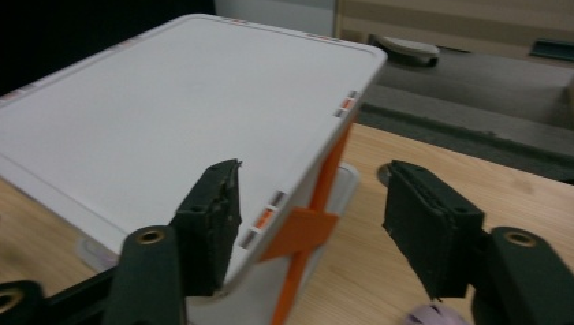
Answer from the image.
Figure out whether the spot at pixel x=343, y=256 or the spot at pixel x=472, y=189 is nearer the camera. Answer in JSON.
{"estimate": "spot at pixel x=343, y=256"}
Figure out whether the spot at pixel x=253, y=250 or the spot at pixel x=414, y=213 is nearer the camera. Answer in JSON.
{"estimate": "spot at pixel x=414, y=213"}
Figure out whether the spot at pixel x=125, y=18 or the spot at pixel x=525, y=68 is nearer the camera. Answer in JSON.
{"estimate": "spot at pixel x=125, y=18"}
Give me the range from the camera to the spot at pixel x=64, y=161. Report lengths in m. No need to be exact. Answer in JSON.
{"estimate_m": 0.18}
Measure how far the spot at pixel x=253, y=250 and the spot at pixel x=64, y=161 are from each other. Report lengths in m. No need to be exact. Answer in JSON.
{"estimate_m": 0.13}
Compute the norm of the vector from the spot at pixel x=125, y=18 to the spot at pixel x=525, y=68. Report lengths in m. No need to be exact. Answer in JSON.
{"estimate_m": 2.09}
